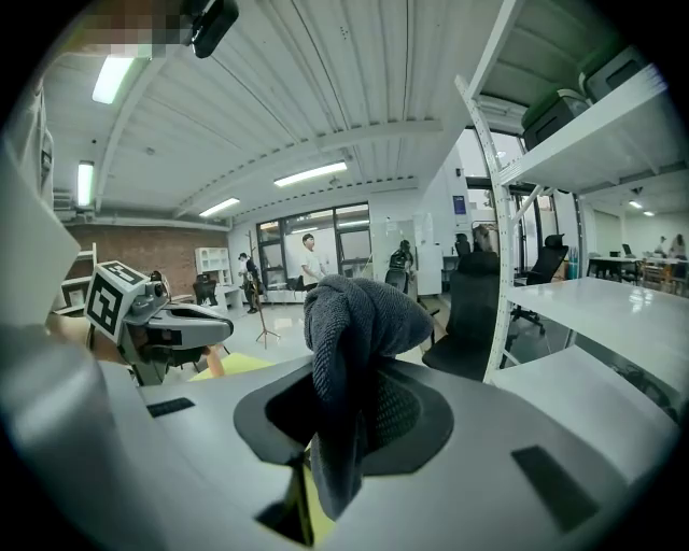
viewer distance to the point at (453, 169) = 304.4 cm
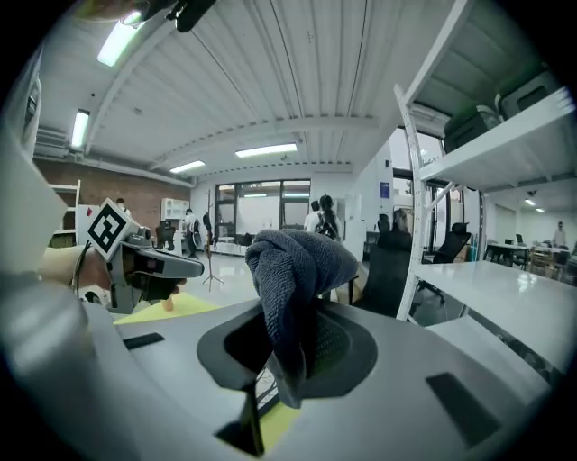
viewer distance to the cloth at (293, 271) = 7.6 cm
